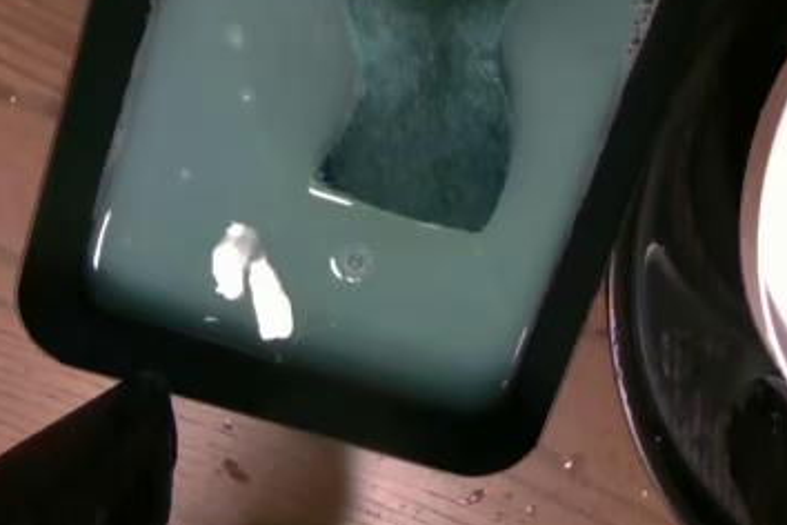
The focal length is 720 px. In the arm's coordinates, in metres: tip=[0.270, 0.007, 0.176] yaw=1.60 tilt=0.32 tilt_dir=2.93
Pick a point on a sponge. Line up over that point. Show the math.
Sponge: pixel (432, 47)
Going straight down, the gripper lands at: (417, 185)
Offset right in the image ≈ 0.004 m
Offset up in the image ≈ 0.049 m
Image right, in the arm's axes = (cos(yaw), sin(yaw)) = (cos(1.60), sin(1.60)) = (-0.029, 1.000)
Image up, in the arm's axes = (-sin(yaw), cos(yaw)) = (-1.000, -0.029)
Move = offset right × image right + offset up × image up = 0.004 × (-0.029, 1.000) + 0.049 × (-1.000, -0.029) = (-0.049, 0.003) m
Goal = tip + move = (0.270, 0.007) + (-0.049, 0.003) = (0.221, 0.010) m
Length of the move = √((-0.049)² + 0.003²) = 0.049 m
Lined up already (within 0.02 m)? 0.049 ≥ 0.02, so no
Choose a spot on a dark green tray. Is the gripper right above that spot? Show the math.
Dark green tray: pixel (94, 181)
Going straight down, the gripper lands at: (417, 185)
Offset right in the image ≈ -0.120 m
Offset up in the image ≈ -0.001 m
Image right, in the arm's axes = (cos(yaw), sin(yaw)) = (cos(1.60), sin(1.60)) = (-0.029, 1.000)
Image up, in the arm's axes = (-sin(yaw), cos(yaw)) = (-1.000, -0.029)
Move = offset right × image right + offset up × image up = -0.120 × (-0.029, 1.000) + (-0.001) × (-1.000, -0.029) = (0.004, -0.120) m
Goal = tip + move = (0.270, 0.007) + (0.004, -0.120) = (0.274, -0.113) m
Length of the move = √(0.004² + (-0.120)²) = 0.120 m
Lined up (within 0.02 m)? 0.120 ≥ 0.02, so no
